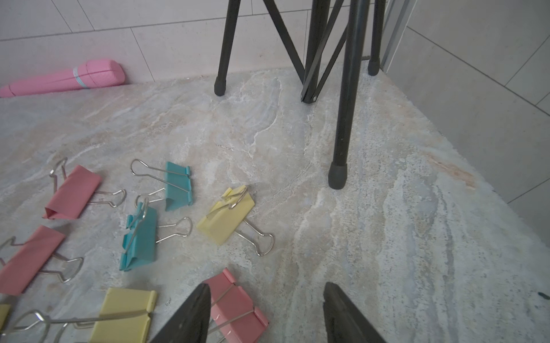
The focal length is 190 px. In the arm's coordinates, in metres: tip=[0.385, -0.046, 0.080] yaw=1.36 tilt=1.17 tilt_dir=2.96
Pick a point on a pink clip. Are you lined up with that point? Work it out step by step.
Pink clip: pixel (238, 306)
Spot straight below the gripper: (273, 315)
Error right in the image ≈ -0.025 m
Error up in the image ≈ 0.003 m
Image right, in the arm's axes = (cos(yaw), sin(yaw)) = (cos(1.36), sin(1.36)) = (0.209, 0.978)
Image up, in the arm's axes = (-sin(yaw), cos(yaw)) = (-0.978, 0.209)
Move = error right * image right + error up * image up = -0.025 * (0.209, 0.978) + 0.003 * (-0.978, 0.209) = (-0.008, -0.024) m
Target = tip + move = (0.385, -0.046) + (-0.008, -0.024) = (0.377, -0.070) m
Distance to move = sqrt((-0.008)^2 + (-0.024)^2) = 0.025 m
Lined up (within 0.02 m)? 0.025 >= 0.02, so no
